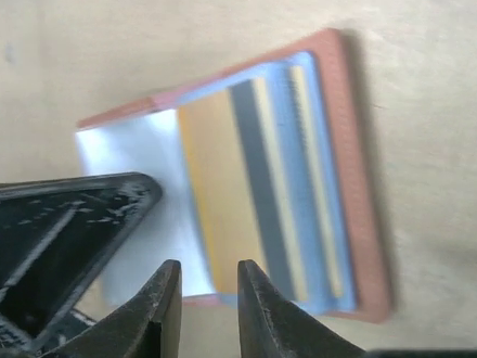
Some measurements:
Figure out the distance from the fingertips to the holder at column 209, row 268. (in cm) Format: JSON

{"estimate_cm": 8.2}

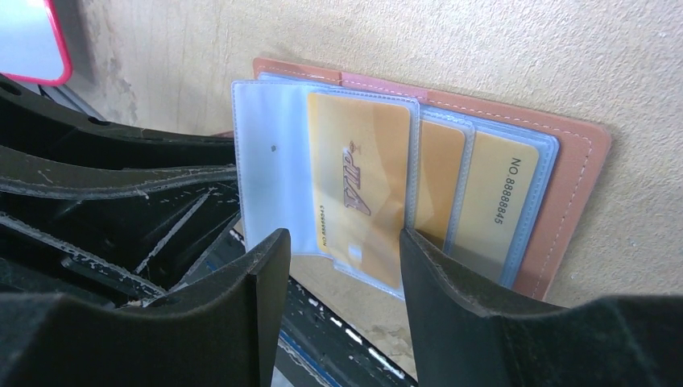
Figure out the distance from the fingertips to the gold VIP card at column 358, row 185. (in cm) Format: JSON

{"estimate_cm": 2.3}

